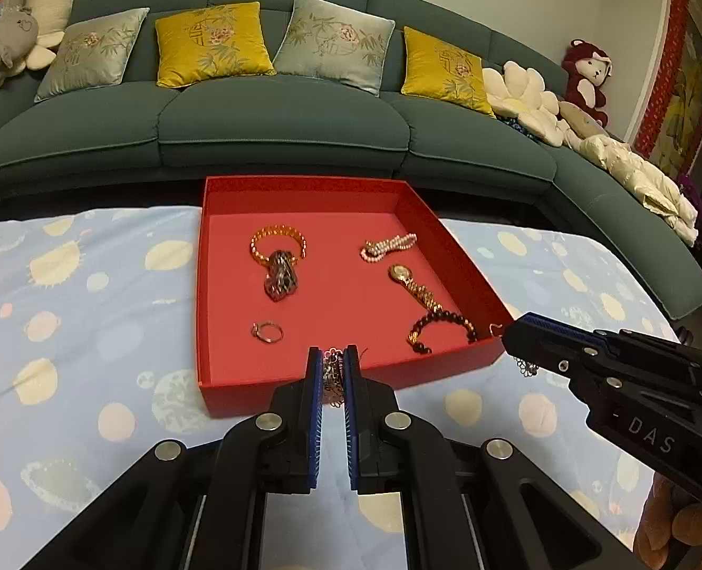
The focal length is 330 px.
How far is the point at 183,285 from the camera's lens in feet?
0.861

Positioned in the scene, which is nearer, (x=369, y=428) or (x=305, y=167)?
(x=369, y=428)

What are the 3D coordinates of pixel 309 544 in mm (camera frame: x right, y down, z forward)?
(-22, 152, 146)

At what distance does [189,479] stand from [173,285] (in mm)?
239

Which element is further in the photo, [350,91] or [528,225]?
[528,225]

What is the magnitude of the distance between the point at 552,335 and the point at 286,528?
0.177 m

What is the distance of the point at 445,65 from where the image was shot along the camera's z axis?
1.084 meters

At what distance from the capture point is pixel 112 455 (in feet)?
0.486

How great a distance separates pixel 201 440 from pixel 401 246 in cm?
27.8

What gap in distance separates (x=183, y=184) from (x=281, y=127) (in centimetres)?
54.0

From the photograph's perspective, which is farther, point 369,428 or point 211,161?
point 211,161

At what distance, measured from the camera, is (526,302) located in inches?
13.73

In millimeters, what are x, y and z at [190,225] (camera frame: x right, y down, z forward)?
(-175, -65, 322)

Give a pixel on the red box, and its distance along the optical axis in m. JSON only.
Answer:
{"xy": [248, 397], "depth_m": 0.177}

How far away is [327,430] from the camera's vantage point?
0.206 m

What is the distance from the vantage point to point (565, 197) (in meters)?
1.028

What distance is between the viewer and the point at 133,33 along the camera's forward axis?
0.728 meters

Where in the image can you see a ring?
(267, 331)

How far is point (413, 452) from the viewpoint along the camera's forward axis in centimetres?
6.8
